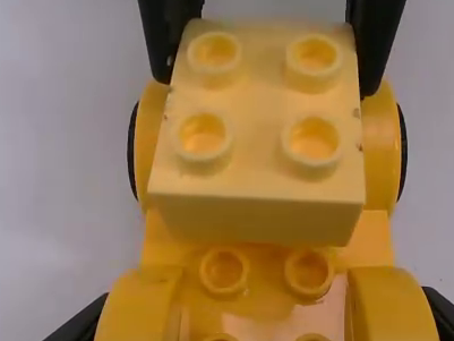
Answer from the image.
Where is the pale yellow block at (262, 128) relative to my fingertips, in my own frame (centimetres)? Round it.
left 0, up 5, back 0
